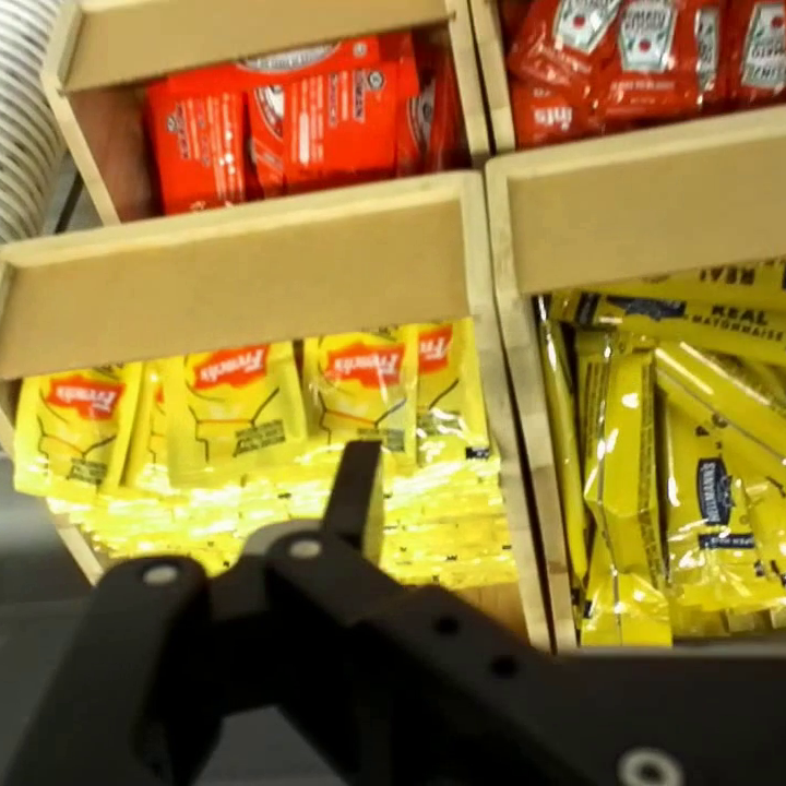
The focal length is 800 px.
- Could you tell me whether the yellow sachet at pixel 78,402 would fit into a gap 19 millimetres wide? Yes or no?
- No.
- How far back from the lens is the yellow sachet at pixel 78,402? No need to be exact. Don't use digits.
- Two hundred fifty-two millimetres.
